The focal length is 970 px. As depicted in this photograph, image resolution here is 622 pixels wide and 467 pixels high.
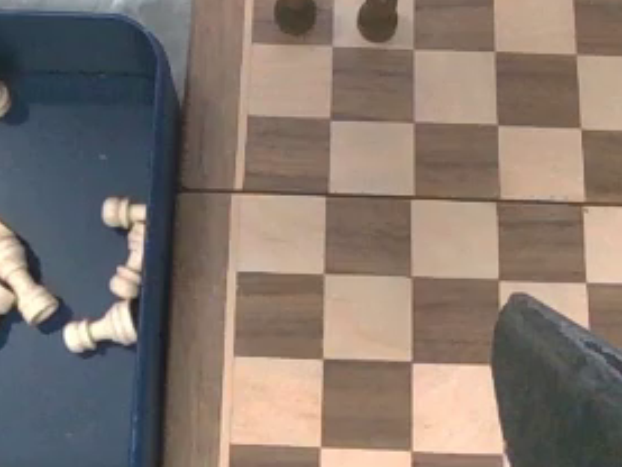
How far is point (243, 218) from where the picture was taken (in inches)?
13.73

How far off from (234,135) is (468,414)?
0.128 m

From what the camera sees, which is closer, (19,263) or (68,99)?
(19,263)

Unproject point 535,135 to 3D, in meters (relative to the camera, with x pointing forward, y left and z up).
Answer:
(0.360, -0.082, 0.036)

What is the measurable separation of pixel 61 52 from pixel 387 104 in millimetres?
125

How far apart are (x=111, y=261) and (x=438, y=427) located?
0.442 ft

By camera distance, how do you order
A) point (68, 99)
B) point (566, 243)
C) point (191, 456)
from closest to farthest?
point (191, 456), point (566, 243), point (68, 99)

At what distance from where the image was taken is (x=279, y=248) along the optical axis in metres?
0.346

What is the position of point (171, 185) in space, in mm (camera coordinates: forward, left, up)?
(344, 50, 17)

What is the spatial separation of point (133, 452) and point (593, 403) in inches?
8.43

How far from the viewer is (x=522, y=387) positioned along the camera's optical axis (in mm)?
134

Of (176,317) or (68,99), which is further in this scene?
(68,99)

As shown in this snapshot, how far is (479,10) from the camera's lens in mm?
372

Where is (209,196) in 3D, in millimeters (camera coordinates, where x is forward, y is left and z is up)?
(350, 37, 14)

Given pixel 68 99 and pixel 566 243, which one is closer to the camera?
pixel 566 243

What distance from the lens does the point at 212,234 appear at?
0.347 m

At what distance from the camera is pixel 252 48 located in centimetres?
36.5

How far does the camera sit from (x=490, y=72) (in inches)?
14.39

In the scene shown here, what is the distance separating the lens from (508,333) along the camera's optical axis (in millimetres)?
141

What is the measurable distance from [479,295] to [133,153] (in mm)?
142

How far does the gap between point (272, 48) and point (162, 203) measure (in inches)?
3.10

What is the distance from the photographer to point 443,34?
1.210ft

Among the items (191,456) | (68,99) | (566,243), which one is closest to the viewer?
(191,456)
